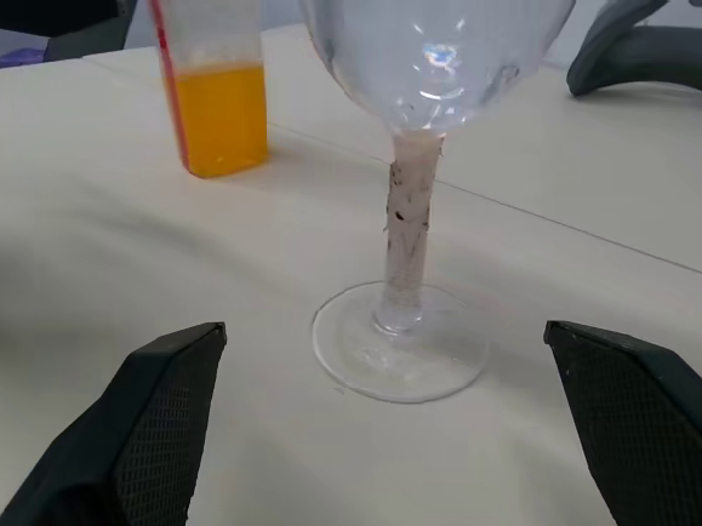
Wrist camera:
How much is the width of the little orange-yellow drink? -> 2.3 inches
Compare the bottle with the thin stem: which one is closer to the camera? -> the thin stem
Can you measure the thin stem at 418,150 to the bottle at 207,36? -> 7.8 inches
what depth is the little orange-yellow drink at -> 11.6 inches
